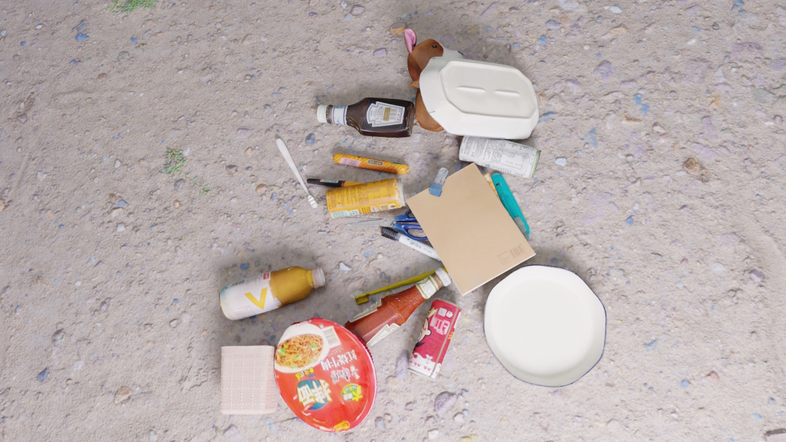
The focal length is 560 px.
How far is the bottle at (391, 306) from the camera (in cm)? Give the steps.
Opposite edges: (356, 335), (447, 273)
Real span across the line of sight ≈ 19.5 cm
Span in pixels = √((447 − 356)² + (335 − 273)²) = 110 px
Distance = focal length × real span ÷ span in pixels = 560 × 19.5 ÷ 110 = 99.3 cm
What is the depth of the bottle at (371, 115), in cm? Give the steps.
Opposite edges: (316, 114), (414, 119)
Real span across the line of sight ≈ 19.9 cm
Span in pixels = √((414 − 316)² + (119 − 114)²) = 98 px
Distance = focal length × real span ÷ span in pixels = 560 × 19.9 ÷ 98 = 113.7 cm
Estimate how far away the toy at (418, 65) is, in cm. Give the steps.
Opposite edges: (433, 39), (433, 131)
Real span across the line of sight ≈ 18.1 cm
Span in pixels = 131 − 39 = 92 px
Distance = focal length × real span ÷ span in pixels = 560 × 18.1 ÷ 92 = 110.2 cm
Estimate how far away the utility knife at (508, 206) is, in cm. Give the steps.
Opposite edges: (494, 173), (529, 240)
Real span across the line of sight ≈ 14.1 cm
Span in pixels = √((529 − 494)² + (240 − 173)²) = 76 px
Distance = focal length × real span ÷ span in pixels = 560 × 14.1 ÷ 76 = 103.9 cm
